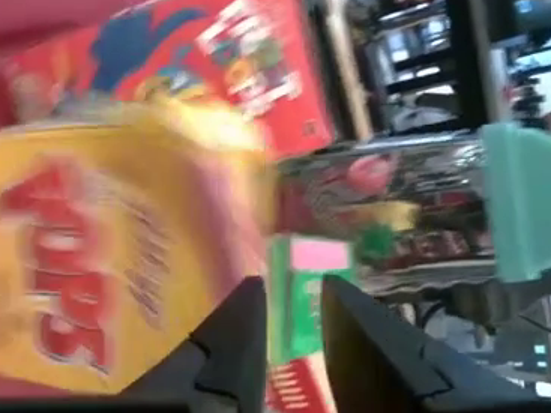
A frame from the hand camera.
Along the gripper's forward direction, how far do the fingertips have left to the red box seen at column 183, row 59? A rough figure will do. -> 4 in.
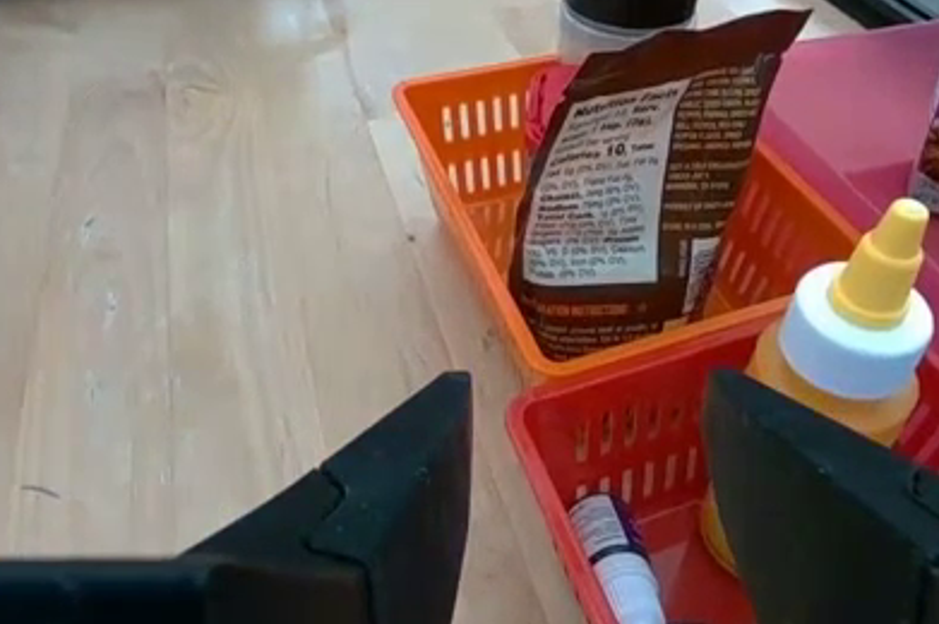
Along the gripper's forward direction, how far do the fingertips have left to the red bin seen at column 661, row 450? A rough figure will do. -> 4 in.
